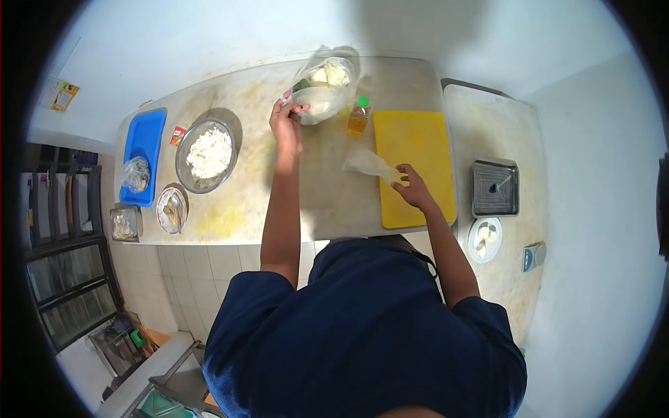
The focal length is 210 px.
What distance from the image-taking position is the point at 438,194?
0.760 meters

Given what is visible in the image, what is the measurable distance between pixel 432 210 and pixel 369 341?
15.81 inches

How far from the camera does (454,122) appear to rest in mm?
773

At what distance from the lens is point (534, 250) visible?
820mm

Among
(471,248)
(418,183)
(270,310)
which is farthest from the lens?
(471,248)

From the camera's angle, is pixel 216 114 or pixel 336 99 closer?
pixel 336 99

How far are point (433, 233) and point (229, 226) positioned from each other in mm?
716

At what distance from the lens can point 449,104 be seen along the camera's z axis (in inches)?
30.31

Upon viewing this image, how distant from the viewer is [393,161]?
0.765 meters

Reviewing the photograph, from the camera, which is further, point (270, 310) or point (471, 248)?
point (471, 248)

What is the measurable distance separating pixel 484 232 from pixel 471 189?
200mm

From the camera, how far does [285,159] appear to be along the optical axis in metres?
0.435

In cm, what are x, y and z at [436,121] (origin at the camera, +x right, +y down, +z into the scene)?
(36.3, -35.2, 76.4)

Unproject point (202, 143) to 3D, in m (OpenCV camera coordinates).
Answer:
(-0.574, -0.259, 0.682)

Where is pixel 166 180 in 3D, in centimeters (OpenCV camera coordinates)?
(-81.9, -12.7, 71.1)

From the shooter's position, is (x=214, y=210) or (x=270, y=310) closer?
(x=270, y=310)

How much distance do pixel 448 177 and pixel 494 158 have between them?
31.3 centimetres

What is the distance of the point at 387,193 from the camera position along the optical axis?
76.0 centimetres

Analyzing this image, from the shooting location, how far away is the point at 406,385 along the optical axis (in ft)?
0.488

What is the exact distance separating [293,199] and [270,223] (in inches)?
2.86

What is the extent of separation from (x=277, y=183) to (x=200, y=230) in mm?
567

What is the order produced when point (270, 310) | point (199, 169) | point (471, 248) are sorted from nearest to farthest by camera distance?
point (270, 310)
point (199, 169)
point (471, 248)

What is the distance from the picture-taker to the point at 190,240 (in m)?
0.738
